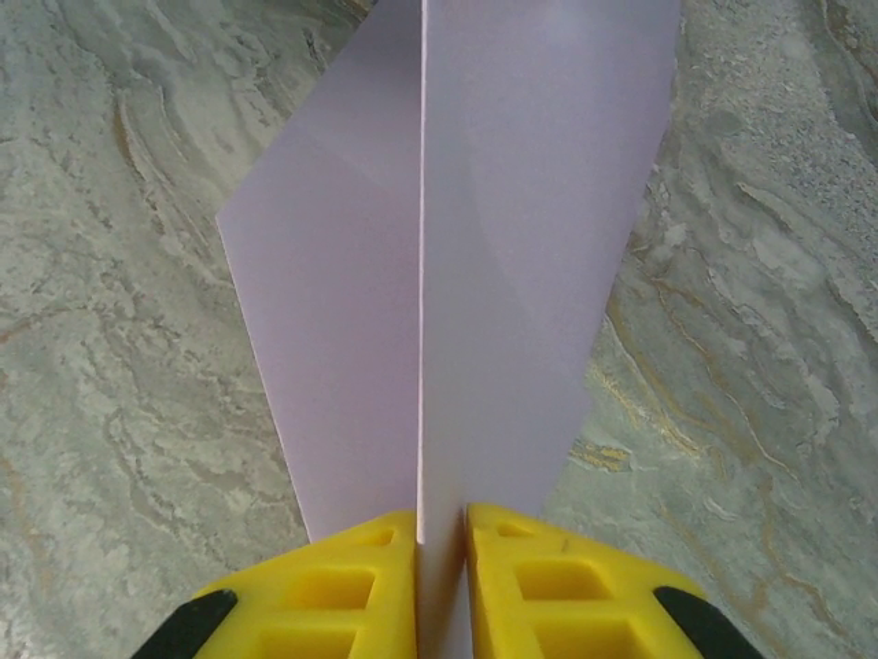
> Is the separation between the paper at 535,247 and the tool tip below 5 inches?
yes
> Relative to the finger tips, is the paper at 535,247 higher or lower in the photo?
higher
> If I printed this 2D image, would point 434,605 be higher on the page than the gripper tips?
no
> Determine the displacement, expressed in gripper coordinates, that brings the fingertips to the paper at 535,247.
right: 1.0 inches, up: 1.2 inches and forward: 2.8 inches
